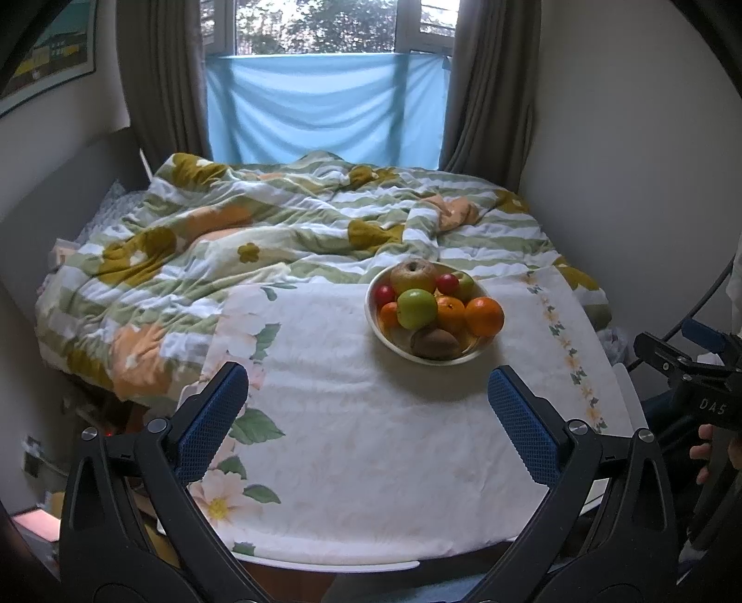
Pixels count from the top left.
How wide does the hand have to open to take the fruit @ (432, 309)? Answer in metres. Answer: about 0.052 metres
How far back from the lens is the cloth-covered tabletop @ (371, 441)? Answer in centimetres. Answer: about 29.4 centimetres
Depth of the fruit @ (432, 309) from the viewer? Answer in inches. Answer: about 14.0 inches
